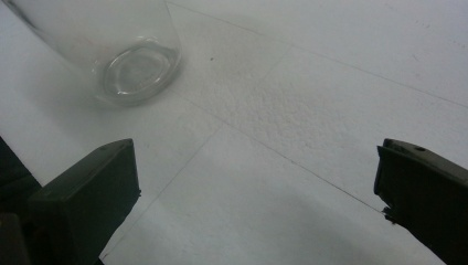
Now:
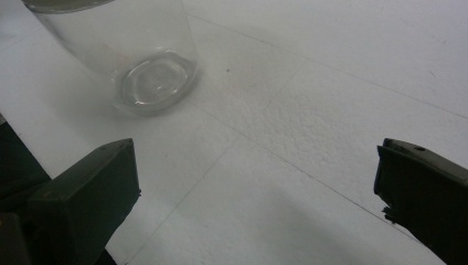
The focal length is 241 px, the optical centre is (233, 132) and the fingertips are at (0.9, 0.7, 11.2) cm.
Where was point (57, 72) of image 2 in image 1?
[37, 64]
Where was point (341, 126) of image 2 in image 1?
[325, 111]
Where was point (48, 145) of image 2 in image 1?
[26, 138]
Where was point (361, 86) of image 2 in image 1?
[345, 72]
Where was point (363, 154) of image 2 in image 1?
[346, 138]
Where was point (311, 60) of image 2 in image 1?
[296, 46]
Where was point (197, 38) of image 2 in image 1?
[179, 26]
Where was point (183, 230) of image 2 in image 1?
[165, 219]
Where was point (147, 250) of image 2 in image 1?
[128, 240]
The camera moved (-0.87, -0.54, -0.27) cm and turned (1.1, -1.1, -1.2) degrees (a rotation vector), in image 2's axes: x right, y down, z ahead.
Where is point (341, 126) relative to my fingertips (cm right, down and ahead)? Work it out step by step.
In image 1: (325, 111)
Lens distortion: small, but there's too little parallax to triangulate reliably
Depth by eye ≈ 16.5 cm
Right of the camera = (x - centre x) · depth / focal length = (341 - 233) · 16.5 / 241 = 7.4 cm
Down from the camera = (y - centre y) · depth / focal length = (126 - 132) · 16.5 / 241 = -0.4 cm
From the fingertips = (right, down, depth) - fingertips = (7.4, -0.4, 16.5) - (0.9, 0.7, 11.2) = (6.5, -1.1, 5.3) cm
Between the fingers? no
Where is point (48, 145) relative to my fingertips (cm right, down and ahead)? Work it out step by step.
In image 1: (26, 138)
Lens distortion: small
With the camera's turn undone = (26, 138) rotated by (-1.1, 1.1, 1.2) degrees = (34, 138)
Parallax in x = 34 - 48 = -14 px
Pixels from centre = 34 - 233 = -199 px
Depth = (focal length · move right - pixels from centre · move ahead) / parallax = (241 · (-0.87) - (-199) · (-0.27)) / (-14) = (-209.67 - 53.73) / (-14) = -263.4 / (-14) = 18.8 cm
Right of the camera ≈ -14.6 cm
Down from the camera ≈ 1.0 cm
From the fingertips = (right, down, depth) - fingertips = (-14.6, 1.0, 18.8) - (0.9, 0.7, 11.2) = (-15.5, 0.3, 7.6) cm
Between the fingers? no
